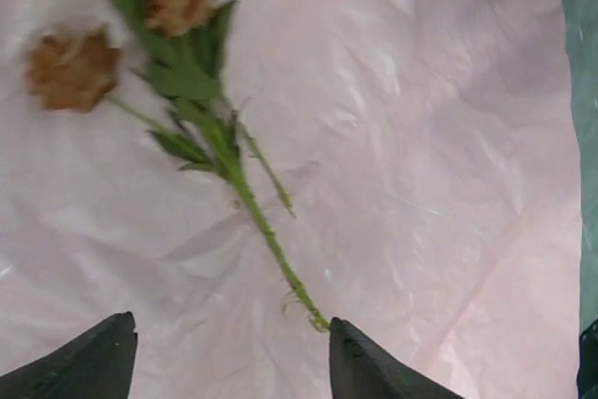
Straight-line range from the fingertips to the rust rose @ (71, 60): 18.3cm.
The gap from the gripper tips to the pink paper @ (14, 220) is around 19.1cm.
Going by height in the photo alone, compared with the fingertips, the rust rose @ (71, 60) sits higher.
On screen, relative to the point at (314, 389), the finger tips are higher.
